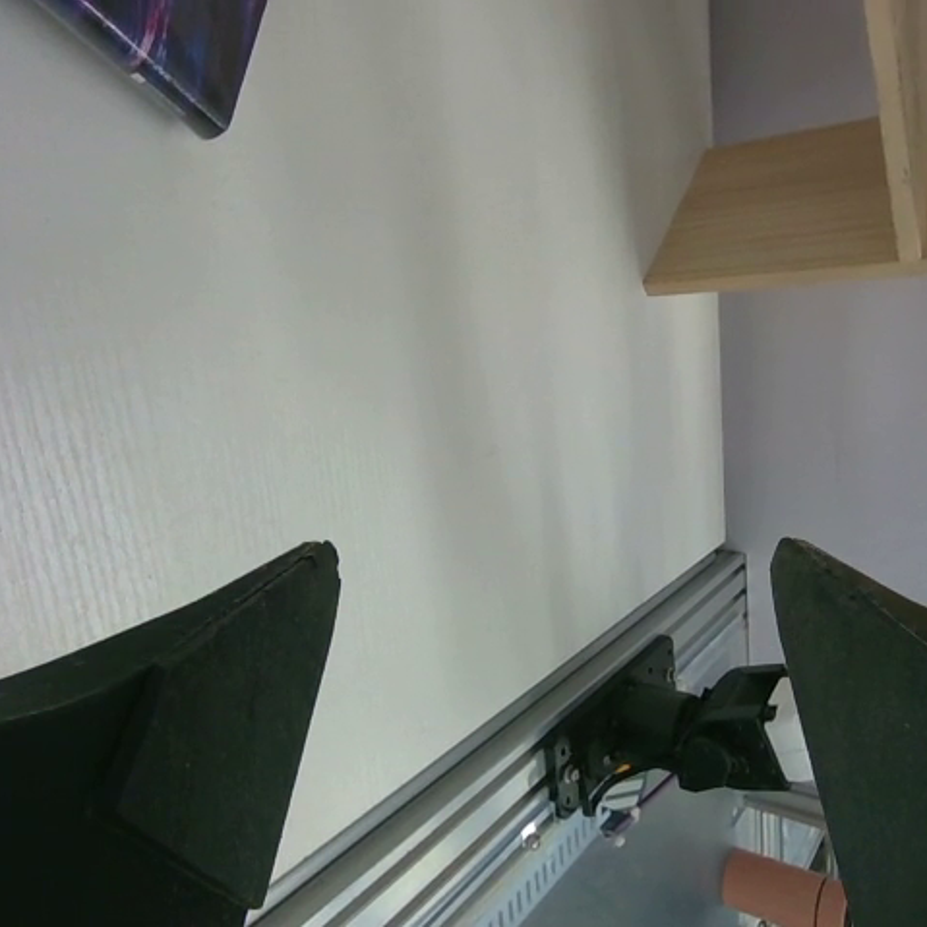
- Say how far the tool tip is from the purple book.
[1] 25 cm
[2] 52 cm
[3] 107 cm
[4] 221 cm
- 1
